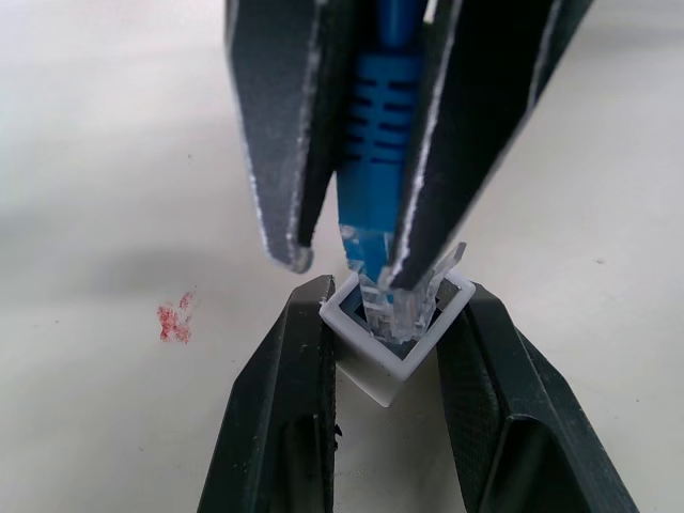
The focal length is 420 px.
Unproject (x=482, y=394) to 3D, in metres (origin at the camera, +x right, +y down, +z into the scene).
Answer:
(0.021, 0.021, 0.064)

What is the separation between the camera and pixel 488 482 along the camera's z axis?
62 millimetres

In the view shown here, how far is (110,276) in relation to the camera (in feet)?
0.358

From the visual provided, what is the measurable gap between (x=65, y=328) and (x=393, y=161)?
9.4 cm

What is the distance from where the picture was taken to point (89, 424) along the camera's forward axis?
0.288ft

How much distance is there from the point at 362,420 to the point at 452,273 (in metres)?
0.036

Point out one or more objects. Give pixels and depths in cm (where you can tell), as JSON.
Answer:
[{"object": "blue cable", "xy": [376, 129]}, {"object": "white coupler", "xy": [381, 358], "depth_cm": 7.2}]

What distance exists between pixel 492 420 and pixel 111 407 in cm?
7.8

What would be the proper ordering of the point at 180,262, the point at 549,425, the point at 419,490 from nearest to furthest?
the point at 549,425 < the point at 419,490 < the point at 180,262

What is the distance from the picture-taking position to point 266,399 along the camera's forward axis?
0.203 feet

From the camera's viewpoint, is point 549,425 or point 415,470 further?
point 415,470

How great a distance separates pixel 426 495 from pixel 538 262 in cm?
6.3

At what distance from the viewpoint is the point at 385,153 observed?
47 millimetres

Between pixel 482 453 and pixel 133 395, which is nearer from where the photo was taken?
pixel 482 453

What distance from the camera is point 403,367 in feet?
0.233

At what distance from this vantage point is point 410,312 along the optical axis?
0.065m

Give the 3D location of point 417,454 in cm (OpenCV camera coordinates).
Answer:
(1.5, 3.9, 8.4)

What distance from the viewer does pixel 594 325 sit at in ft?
0.324
